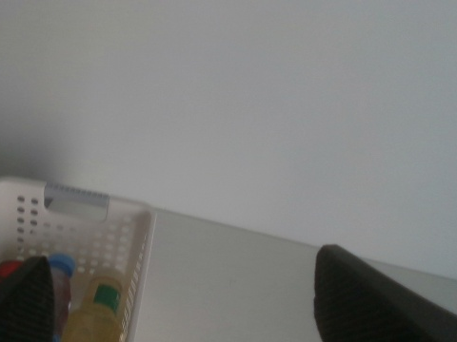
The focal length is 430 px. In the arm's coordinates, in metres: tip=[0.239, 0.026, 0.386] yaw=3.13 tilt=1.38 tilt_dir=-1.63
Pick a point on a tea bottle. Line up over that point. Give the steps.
Tea bottle: at (98, 309)
Where the gripper would land: below the picture
Error right in the picture ≈ -0.025 m
Error up in the picture ≈ 0.222 m
Picture right, in the arm's axes = (cos(yaw), sin(yaw)) = (cos(3.13), sin(3.13)) = (-1.000, 0.012)
Picture up, in the arm's axes = (-sin(yaw), cos(yaw)) = (-0.012, -1.000)
Move = error right × picture right + error up × picture up = -0.025 × (-1.000, 0.012) + 0.222 × (-0.012, -1.000) = (0.022, -0.222) m
New position = tip + move = (0.239, 0.026) + (0.022, -0.222) = (0.261, -0.196) m
Length of the move = √(0.022² + (-0.222)²) = 0.223 m
Lined up before the move (within 0.02 m)? 0.223 ≥ 0.02, so no
